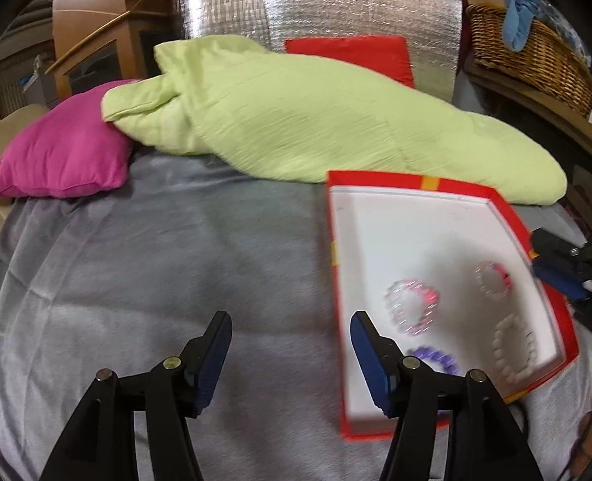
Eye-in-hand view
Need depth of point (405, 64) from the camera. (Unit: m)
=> 0.588
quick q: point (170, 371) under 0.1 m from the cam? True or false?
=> True.
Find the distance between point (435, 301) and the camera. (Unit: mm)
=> 181
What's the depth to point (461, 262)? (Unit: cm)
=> 20.7
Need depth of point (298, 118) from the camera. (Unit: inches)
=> 10.6
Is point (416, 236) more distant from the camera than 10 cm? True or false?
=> True.
